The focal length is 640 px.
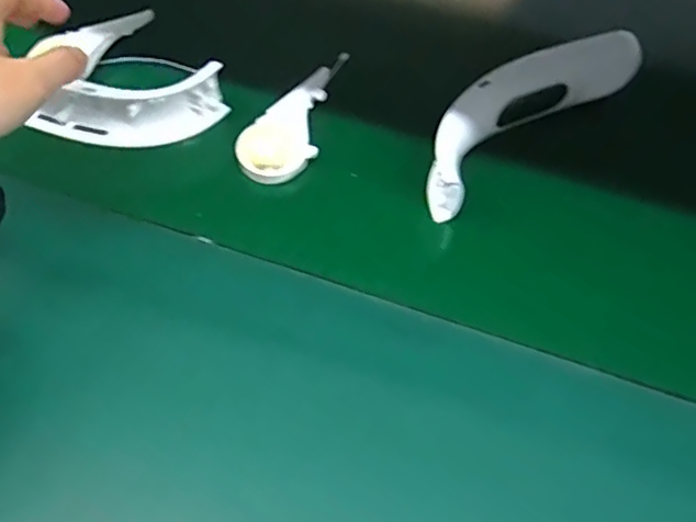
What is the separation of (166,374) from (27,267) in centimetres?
10.3

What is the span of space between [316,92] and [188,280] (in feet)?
0.518

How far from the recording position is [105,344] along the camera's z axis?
15.30 inches

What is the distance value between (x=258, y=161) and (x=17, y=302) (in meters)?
0.172

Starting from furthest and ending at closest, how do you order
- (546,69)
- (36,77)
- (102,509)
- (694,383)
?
(694,383)
(546,69)
(102,509)
(36,77)

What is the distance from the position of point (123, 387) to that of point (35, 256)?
0.094m

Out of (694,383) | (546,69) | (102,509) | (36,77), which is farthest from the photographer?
(694,383)

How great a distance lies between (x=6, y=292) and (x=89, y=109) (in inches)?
5.50

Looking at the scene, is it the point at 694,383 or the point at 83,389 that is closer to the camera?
the point at 83,389

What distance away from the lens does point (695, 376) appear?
48.6 centimetres

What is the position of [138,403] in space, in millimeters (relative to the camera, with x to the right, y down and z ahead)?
(-126, 86, 386)

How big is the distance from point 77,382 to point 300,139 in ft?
0.688

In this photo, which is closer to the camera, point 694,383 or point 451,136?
point 451,136

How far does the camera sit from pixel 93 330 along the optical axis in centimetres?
38.8

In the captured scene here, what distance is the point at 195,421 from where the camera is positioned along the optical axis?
1.280 ft

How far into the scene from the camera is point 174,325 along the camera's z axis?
39.3 cm

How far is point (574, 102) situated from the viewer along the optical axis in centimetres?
45.8

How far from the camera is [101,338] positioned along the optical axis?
389 mm

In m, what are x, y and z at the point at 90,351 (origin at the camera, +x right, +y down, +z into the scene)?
(-0.156, 0.055, 0.388)

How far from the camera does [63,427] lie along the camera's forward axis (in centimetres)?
37.6

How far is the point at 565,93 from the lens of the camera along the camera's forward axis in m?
0.446

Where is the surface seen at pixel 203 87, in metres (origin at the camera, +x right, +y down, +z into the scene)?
(-0.097, -0.117, 0.431)
